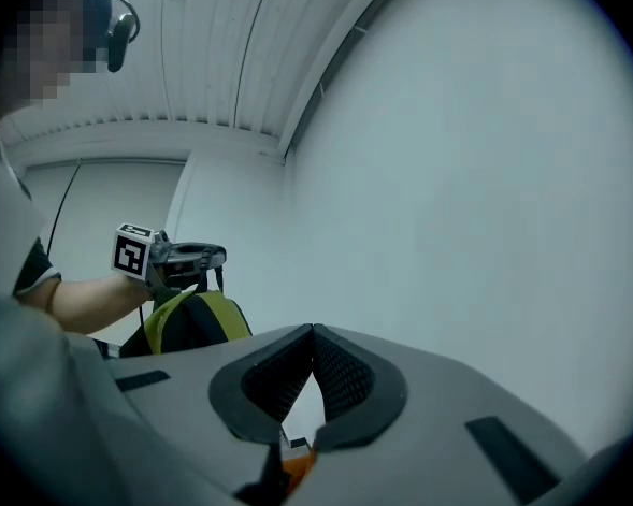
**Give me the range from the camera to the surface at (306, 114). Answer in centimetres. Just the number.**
119.3

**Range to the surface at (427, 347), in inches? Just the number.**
11.7

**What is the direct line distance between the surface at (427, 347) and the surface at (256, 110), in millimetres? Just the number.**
1870

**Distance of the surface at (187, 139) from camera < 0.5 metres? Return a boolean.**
False

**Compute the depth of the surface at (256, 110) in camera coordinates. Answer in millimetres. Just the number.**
1116

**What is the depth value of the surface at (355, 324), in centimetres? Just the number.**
52.1

